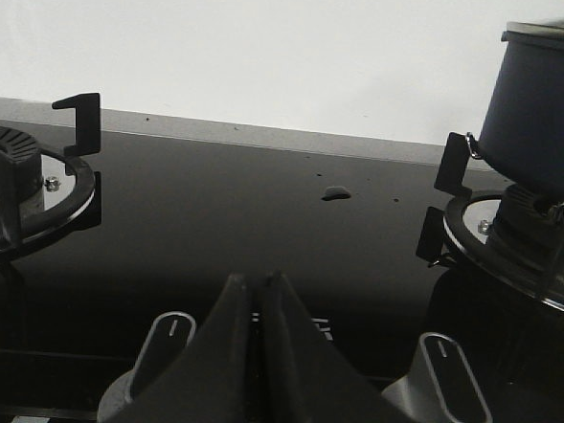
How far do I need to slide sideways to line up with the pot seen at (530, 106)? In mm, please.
I'd say 161 millimetres to the right.
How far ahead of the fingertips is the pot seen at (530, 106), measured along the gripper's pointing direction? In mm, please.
The pot seen at (530, 106) is 175 millimetres ahead.
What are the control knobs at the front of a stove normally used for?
They are used to turn the burners on and off and adjust the heat.
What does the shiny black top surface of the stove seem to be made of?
Dark glass
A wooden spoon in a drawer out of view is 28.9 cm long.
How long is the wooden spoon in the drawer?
The wooden spoon is 28.9 cm long.
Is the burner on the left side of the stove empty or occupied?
Empty
